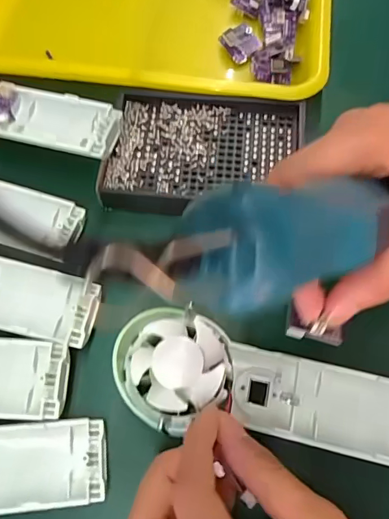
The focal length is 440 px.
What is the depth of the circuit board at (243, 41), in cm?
35.3
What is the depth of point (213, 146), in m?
0.302
